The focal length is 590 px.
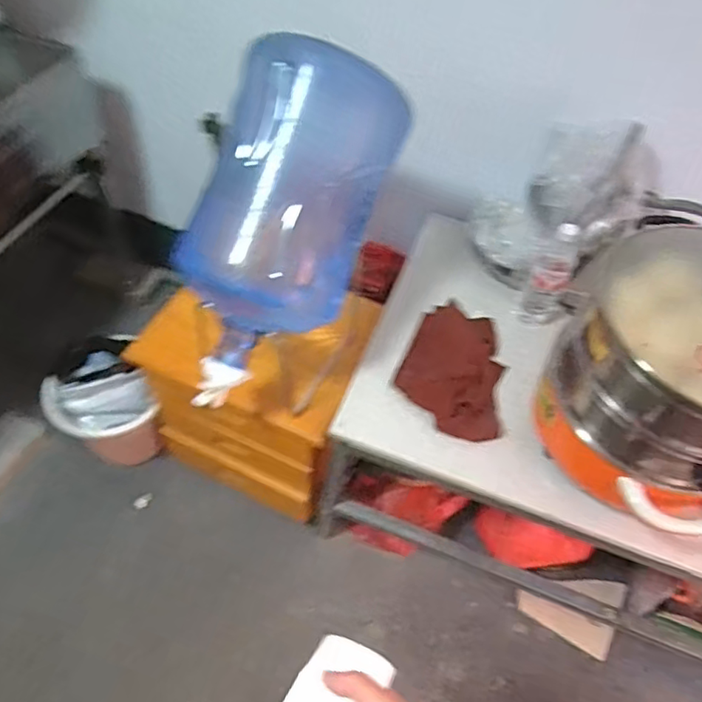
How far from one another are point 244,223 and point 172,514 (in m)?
0.89

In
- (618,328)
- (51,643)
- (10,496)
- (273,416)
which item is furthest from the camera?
(10,496)

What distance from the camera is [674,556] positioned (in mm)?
860

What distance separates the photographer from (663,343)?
739 mm

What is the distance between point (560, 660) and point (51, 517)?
1.24 metres

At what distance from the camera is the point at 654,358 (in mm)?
730

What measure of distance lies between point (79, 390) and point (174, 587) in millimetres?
495

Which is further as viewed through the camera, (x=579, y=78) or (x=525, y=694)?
(x=579, y=78)

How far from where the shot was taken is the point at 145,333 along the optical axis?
1.15 m

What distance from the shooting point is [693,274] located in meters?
0.78

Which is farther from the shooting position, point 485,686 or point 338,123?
point 485,686

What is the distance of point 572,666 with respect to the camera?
1.33 metres

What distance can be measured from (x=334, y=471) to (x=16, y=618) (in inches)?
32.51

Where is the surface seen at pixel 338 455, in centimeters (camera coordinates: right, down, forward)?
(-2.2, 18.9, 107.0)

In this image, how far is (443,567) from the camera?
1418 millimetres

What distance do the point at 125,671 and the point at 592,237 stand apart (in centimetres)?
126.8

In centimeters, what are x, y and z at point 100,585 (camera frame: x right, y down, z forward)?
(-57.5, 53.8, 135.5)

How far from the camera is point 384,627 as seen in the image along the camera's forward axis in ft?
4.35

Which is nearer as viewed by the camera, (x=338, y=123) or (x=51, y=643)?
(x=338, y=123)

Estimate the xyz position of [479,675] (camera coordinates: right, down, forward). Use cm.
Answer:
(28.6, 72.1, 131.3)

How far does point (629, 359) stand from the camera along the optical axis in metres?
0.74

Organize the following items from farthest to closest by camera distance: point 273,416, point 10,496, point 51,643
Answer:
point 10,496
point 51,643
point 273,416

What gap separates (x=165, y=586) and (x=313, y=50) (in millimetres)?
1154
